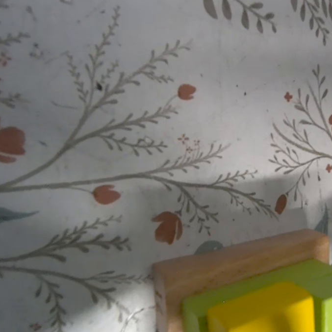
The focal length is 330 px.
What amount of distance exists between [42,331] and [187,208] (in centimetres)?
5.8

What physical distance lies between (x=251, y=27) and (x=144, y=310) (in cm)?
11.1

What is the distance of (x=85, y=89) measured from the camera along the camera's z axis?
11.6cm

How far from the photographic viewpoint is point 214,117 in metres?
0.13

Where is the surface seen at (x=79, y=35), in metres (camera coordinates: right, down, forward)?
(-0.025, -0.038, 0.115)

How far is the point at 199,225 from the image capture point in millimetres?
129

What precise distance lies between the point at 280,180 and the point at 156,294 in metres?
0.07

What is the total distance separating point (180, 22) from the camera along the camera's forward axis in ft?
0.41

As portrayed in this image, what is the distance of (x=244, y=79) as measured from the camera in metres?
0.13

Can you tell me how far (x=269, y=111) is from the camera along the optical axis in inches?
5.41

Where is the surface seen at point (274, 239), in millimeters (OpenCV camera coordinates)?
(47, 30, 136)

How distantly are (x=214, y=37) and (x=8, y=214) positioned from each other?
0.292 feet

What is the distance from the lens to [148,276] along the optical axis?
124 mm

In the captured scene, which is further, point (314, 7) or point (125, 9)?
point (314, 7)

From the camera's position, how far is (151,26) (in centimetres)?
12.1

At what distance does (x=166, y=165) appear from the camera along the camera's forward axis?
0.408 ft

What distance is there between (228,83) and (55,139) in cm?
6.5

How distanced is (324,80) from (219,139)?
0.204 ft

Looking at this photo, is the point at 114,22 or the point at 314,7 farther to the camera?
the point at 314,7

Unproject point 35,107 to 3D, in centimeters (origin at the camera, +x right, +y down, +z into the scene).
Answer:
(-3.7, -1.6, 11.2)
